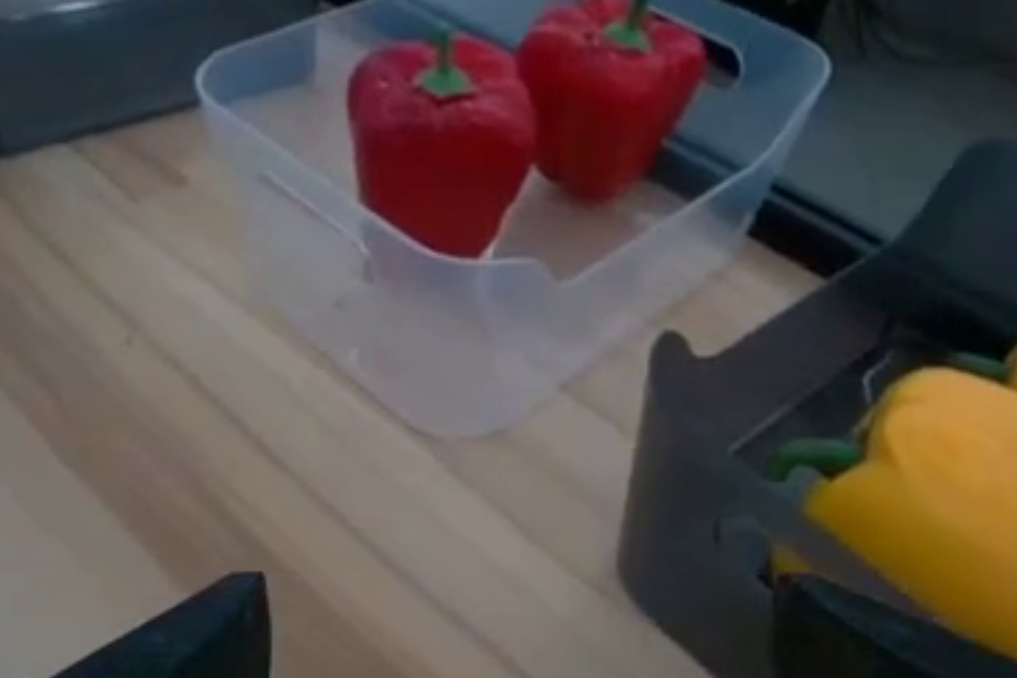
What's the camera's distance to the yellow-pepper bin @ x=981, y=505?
From where the picture was taken, the yellow-pepper bin @ x=981, y=505 is about 20.7 centimetres away.

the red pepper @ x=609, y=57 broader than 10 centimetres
no

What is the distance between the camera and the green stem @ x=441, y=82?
The camera is separated from the green stem @ x=441, y=82 by 31.1 centimetres.

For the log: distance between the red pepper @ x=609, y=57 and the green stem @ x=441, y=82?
Measured point to point, the red pepper @ x=609, y=57 and the green stem @ x=441, y=82 are 6.9 centimetres apart.

